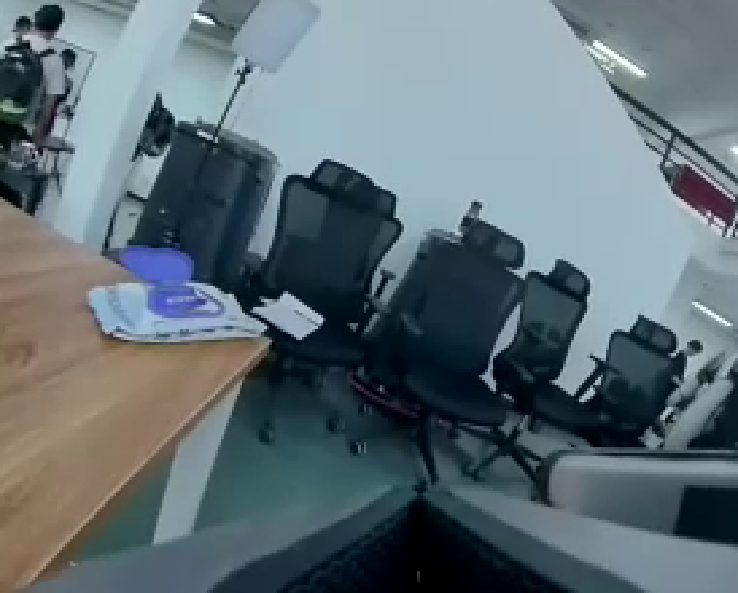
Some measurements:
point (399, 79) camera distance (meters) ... 2.6
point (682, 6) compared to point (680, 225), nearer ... point (680, 225)
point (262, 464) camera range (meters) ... 1.5
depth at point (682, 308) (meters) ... 5.0
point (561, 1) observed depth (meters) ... 5.4
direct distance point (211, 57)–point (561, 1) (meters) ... 5.6
